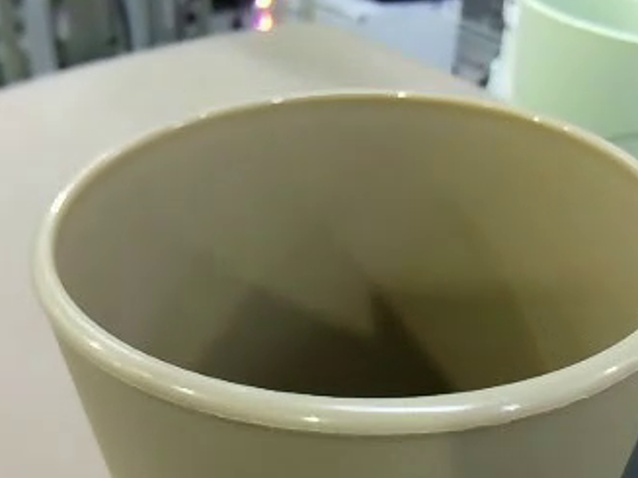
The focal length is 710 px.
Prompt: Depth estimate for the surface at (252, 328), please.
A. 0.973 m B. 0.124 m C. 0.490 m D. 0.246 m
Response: B.

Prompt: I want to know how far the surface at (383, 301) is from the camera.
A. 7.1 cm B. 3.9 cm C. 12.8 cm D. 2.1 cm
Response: C.

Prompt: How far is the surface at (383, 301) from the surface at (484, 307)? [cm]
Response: 1.8 cm

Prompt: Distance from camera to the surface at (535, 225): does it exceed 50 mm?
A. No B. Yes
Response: B.

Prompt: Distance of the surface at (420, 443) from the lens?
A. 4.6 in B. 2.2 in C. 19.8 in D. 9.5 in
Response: B.

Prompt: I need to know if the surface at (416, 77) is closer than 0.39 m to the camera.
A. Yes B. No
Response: B.

